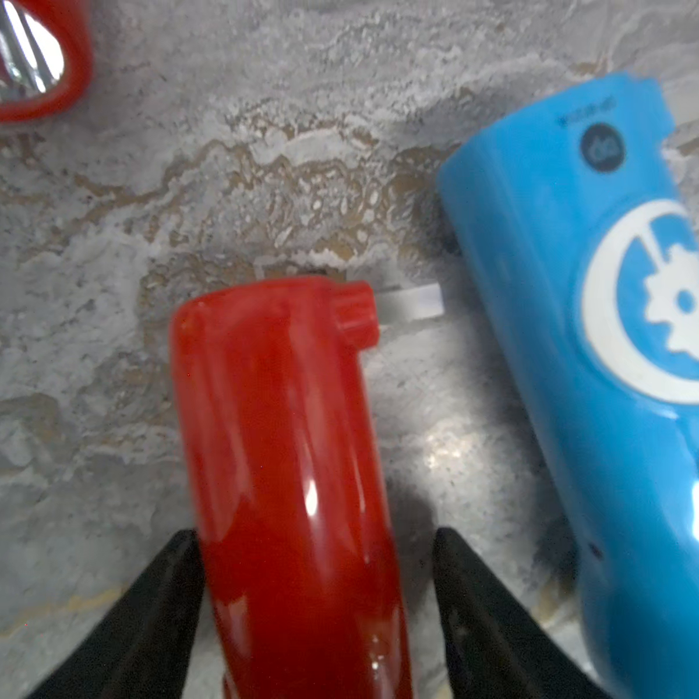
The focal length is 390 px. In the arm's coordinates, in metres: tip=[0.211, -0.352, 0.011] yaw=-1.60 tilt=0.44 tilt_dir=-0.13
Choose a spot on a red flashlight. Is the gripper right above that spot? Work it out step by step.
Red flashlight: at (286, 461)
Spot straight below the gripper: (318, 550)
Gap right in the image ≈ -0.006 m
Gap up in the image ≈ 0.030 m
Image right, in the arm's axes = (cos(yaw), sin(yaw)) = (cos(-1.60), sin(-1.60)) = (-0.029, -1.000)
Image up, in the arm's axes = (-sin(yaw), cos(yaw)) = (1.000, -0.029)
Move = gap right × image right + gap up × image up = -0.006 × (-0.029, -1.000) + 0.030 × (1.000, -0.029) = (0.030, 0.005) m
Goal = tip + move = (0.211, -0.352) + (0.030, 0.005) = (0.241, -0.347) m
Distance to move = √(0.030² + 0.005²) = 0.030 m
Lined up (within 0.02 m)? 0.030 ≥ 0.02, so no
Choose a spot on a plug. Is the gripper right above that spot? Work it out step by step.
Plug: at (410, 306)
Spot straight below the gripper: (318, 550)
Gap right in the image ≈ 0.023 m
Gap up in the image ≈ 0.056 m
Image right, in the arm's axes = (cos(yaw), sin(yaw)) = (cos(-1.60), sin(-1.60)) = (-0.029, -1.000)
Image up, in the arm's axes = (-sin(yaw), cos(yaw)) = (1.000, -0.029)
Move = gap right × image right + gap up × image up = 0.023 × (-0.029, -1.000) + 0.056 × (1.000, -0.029) = (0.055, -0.025) m
Goal = tip + move = (0.211, -0.352) + (0.055, -0.025) = (0.266, -0.377) m
Distance to move = √(0.055² + (-0.025)²) = 0.060 m
Lined up (within 0.02 m)? 0.060 ≥ 0.02, so no
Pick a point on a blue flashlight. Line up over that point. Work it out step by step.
Blue flashlight: at (614, 363)
Spot straight below the gripper: (318, 550)
Gap right in the image ≈ 0.048 m
Gap up in the image ≈ 0.045 m
Image right, in the arm's axes = (cos(yaw), sin(yaw)) = (cos(-1.60), sin(-1.60)) = (-0.029, -1.000)
Image up, in the arm's axes = (-sin(yaw), cos(yaw)) = (1.000, -0.029)
Move = gap right × image right + gap up × image up = 0.048 × (-0.029, -1.000) + 0.045 × (1.000, -0.029) = (0.044, -0.049) m
Goal = tip + move = (0.211, -0.352) + (0.044, -0.049) = (0.255, -0.401) m
Distance to move = √(0.044² + (-0.049)²) = 0.066 m
Lined up before the move (within 0.02 m)? 0.066 ≥ 0.02, so no
